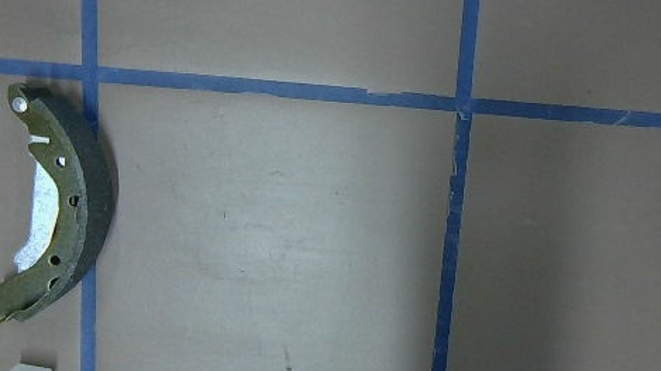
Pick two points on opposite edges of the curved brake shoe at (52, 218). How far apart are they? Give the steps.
True size ≈ 13.2 cm
Edge pixels: (44, 307), (65, 100)
Apparent size = √((65 - 44)² + (307 - 100)²) = 208 px
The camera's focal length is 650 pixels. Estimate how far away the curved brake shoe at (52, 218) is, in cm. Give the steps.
Distance = focal length · true size / apparent size = 650 · 13.2 / 208 = 41.2 cm
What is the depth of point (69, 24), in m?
0.410
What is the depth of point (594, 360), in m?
0.452
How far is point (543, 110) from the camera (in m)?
0.422
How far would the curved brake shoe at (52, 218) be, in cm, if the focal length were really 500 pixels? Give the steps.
Distance = focal length · true size / apparent size = 500 · 13.2 / 208 = 31.7 cm
